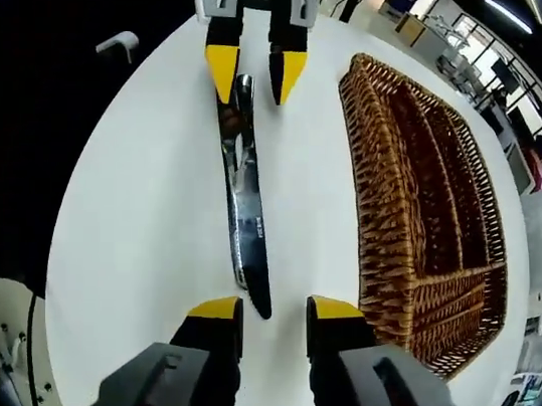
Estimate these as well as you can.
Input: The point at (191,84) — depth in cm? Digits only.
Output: 18.8
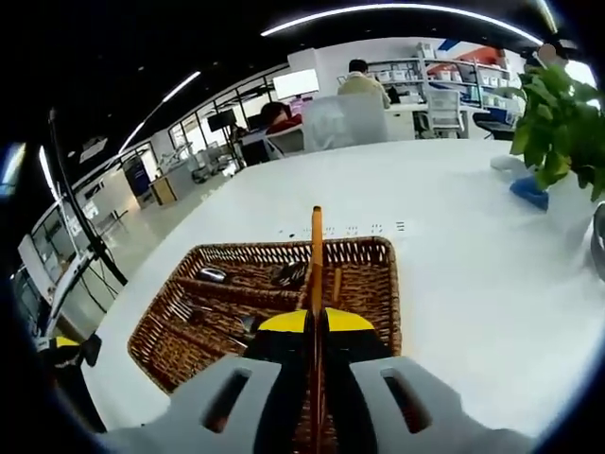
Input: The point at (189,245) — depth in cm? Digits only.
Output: 46.1
